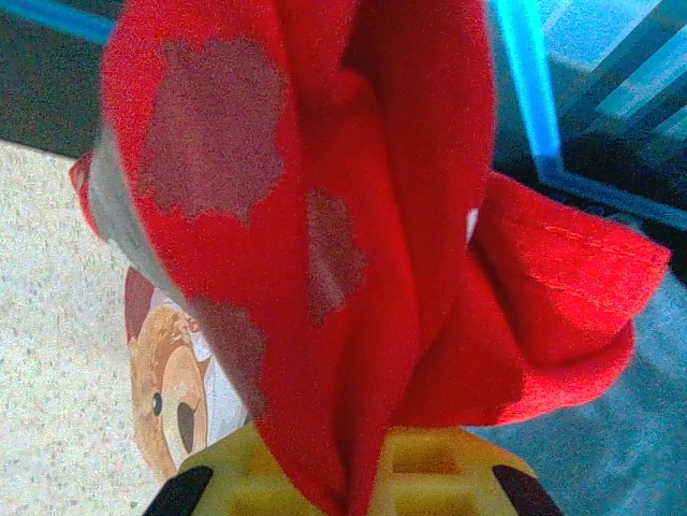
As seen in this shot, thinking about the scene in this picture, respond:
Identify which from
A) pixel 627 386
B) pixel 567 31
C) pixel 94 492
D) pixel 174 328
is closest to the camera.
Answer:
pixel 174 328

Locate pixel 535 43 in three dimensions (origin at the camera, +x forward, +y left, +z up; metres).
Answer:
(0.221, -0.101, 0.116)

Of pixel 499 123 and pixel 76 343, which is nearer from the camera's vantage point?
pixel 499 123

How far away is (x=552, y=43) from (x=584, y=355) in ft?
0.678

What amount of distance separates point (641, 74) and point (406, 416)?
0.252 m

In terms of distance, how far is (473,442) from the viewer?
2.72 inches

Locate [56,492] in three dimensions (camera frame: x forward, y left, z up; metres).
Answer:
(0.277, 0.192, -0.153)

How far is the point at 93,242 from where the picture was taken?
347mm

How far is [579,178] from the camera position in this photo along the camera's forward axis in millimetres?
304

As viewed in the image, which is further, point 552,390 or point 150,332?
point 150,332

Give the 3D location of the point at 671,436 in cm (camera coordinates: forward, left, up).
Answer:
(24.3, -19.1, -10.2)

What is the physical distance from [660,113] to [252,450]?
0.295 metres

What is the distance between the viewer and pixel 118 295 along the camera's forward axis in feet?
1.102

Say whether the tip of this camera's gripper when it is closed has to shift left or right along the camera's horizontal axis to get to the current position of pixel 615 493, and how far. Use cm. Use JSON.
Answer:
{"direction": "right", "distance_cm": 14.8}

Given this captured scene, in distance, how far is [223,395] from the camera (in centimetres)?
13.1

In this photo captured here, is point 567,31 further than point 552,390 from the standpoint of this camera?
Yes

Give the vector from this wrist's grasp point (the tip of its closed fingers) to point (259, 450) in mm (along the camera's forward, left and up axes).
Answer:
(-24, 15, 4)

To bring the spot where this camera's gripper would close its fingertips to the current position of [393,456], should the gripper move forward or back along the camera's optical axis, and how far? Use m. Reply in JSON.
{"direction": "back", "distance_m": 0.024}

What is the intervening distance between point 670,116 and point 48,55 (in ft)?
1.289

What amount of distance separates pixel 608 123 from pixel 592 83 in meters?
0.036

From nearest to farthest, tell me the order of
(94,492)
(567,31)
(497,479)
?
(497,479) < (567,31) < (94,492)

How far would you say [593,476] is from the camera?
0.232 meters

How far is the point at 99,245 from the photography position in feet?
1.137

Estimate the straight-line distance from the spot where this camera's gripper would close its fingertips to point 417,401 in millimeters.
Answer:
24

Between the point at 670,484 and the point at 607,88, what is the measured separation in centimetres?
22.7

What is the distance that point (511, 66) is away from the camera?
0.235m

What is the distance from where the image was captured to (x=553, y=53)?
0.736ft
